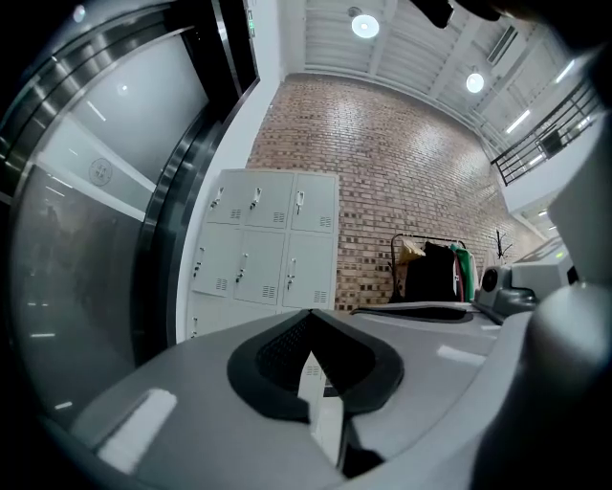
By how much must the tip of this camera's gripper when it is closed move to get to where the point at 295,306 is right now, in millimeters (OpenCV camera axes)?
(-69, 301, 652)

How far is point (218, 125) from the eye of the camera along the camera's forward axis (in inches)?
33.35

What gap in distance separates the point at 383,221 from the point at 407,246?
1.475ft

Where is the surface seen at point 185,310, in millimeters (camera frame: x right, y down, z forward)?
(-766, 424, 697)

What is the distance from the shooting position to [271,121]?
165.1 centimetres

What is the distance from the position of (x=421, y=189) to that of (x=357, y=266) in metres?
1.39

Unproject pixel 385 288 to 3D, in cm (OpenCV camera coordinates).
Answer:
(73.8, 42.6, 122.1)

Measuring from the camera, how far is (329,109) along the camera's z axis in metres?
1.77

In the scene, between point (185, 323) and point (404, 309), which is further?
point (185, 323)

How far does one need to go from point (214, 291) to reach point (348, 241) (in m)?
1.12

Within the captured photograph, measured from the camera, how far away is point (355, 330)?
0.07m

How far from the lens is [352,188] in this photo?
143.6cm

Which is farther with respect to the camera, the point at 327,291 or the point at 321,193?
the point at 321,193

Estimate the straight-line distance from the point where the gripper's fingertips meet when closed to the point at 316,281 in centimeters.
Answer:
71.1

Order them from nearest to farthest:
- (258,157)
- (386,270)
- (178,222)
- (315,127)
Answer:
(178,222), (386,270), (258,157), (315,127)

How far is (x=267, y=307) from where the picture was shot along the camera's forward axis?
75.4cm

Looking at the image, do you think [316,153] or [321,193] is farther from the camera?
[316,153]

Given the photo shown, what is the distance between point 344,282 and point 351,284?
65mm

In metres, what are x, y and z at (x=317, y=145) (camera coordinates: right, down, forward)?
(0.133, -1.183, 1.558)

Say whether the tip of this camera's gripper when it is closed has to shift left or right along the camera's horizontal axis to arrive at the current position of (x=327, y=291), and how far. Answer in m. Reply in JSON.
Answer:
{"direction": "right", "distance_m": 0.108}

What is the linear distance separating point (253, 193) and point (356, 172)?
1.17m

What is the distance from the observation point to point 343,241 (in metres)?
1.30

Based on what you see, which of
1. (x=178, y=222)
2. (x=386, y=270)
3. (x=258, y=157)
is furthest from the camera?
(x=258, y=157)

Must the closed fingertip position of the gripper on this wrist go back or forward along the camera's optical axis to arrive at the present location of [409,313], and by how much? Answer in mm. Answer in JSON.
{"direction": "back", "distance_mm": 33}

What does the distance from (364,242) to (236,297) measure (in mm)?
1145

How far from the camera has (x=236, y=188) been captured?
921 millimetres

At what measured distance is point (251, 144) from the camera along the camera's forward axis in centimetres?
145.6
